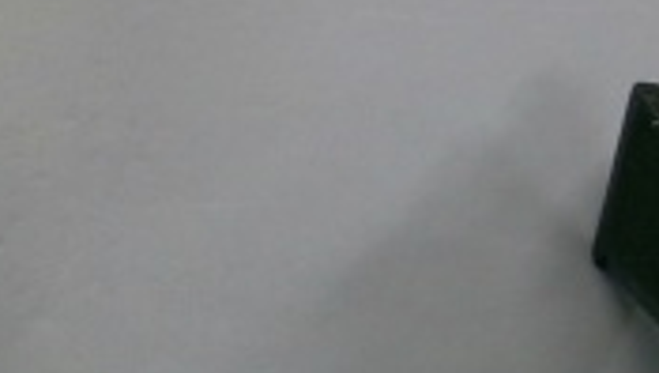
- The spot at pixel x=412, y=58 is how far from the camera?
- About 11.4 cm
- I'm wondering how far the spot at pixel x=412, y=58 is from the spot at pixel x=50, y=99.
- About 4.9 cm
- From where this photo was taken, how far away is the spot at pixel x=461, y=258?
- About 10.5 cm
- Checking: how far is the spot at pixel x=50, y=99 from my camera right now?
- About 10.1 cm
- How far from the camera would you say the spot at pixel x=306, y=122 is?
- About 10.7 cm
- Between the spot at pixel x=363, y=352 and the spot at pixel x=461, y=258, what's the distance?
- About 1.7 cm
